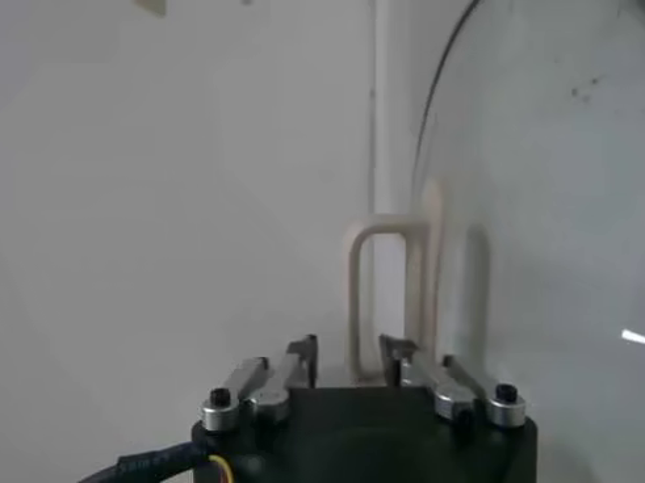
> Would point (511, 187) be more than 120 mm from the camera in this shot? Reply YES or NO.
YES
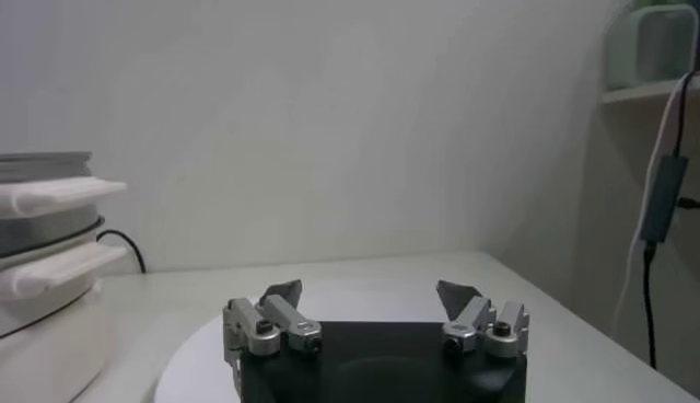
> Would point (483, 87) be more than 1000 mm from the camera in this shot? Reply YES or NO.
NO
